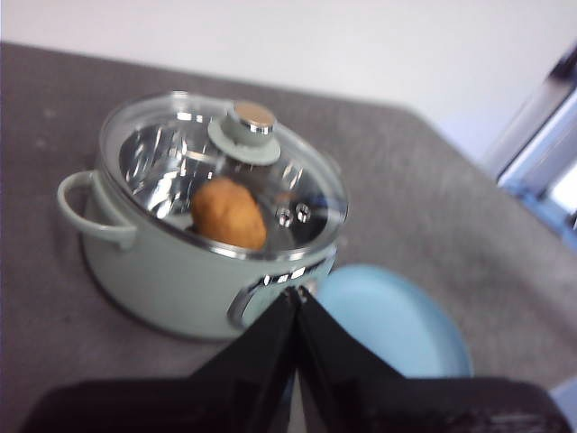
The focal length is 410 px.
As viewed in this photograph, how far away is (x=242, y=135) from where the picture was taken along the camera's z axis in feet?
1.162

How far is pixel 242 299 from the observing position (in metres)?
0.333

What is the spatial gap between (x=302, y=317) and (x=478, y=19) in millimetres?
1216

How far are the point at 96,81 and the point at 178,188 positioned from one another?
336 mm

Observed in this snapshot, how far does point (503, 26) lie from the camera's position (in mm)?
1145

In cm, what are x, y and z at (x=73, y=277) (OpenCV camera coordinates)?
(-21.2, 5.8, 39.4)

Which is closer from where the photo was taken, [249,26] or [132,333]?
[132,333]

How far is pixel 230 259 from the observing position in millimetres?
307

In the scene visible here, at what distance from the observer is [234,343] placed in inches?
3.67

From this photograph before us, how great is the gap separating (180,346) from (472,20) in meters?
1.102

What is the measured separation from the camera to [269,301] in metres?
0.343

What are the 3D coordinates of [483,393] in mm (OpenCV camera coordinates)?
(25, 23, 55)

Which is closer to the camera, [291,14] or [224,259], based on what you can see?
[224,259]

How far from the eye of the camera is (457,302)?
598 mm

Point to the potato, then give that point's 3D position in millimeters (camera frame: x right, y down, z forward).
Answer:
[229, 214], at (-63, -3, 391)

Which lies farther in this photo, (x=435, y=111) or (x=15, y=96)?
(x=435, y=111)

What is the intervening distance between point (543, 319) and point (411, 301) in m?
0.270

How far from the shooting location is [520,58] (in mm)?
1286
